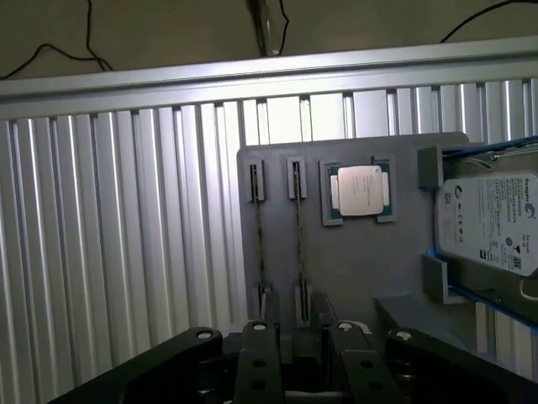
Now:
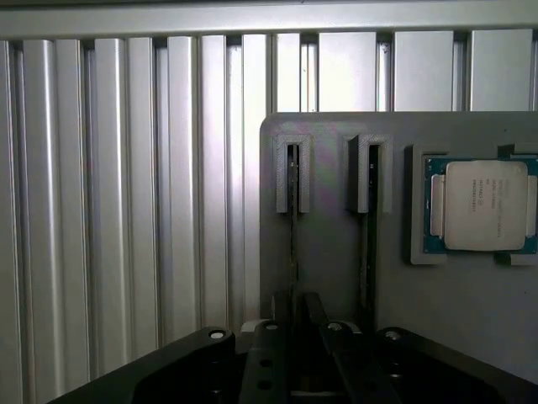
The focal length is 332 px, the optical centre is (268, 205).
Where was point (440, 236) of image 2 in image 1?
[338, 209]
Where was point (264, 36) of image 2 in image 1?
[236, 102]
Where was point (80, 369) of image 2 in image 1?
[140, 304]
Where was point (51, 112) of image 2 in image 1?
[114, 154]
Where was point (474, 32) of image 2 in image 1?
[354, 93]
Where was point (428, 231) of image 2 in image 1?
[331, 206]
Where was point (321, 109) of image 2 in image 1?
[270, 143]
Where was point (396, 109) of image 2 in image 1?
[313, 139]
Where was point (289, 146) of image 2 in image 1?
[250, 165]
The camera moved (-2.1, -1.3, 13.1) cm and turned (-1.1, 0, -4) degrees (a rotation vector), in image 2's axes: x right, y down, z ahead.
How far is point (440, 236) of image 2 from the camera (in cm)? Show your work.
Match in image 1: (338, 209)
Lens distortion: small
Without the rotation = (338, 209) rotated by (1.1, 0, 4) degrees = (338, 208)
Parallax in x = 338 - 440 = -102 px
Pixels from centre = 338 - 268 = 70 px
Depth = (focal length * move right - pixels from centre * move ahead) / parallax = (332 * (-2.1) - 70 * 13.1) / (-102) = (-697.2 - 917) / (-102) = -1614.2 / (-102) = 15.8 cm
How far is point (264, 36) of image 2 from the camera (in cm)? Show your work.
Match in image 1: (236, 102)
Lens distortion: small
Without the rotation = (236, 102) rotated by (1.1, 0, 4) degrees = (243, 93)
Parallax in y = 93 - 36 = 57 px
Pixels from centre = 93 - 205 = -112 px
Depth = (focal length * move down - pixels from centre * move ahead) / parallax = (332 * (-1.3) - (-112) * 13.1) / 57 = (-431.6 - (-1467.2)) / 57 = 1035.6 / 57 = 18.2 cm
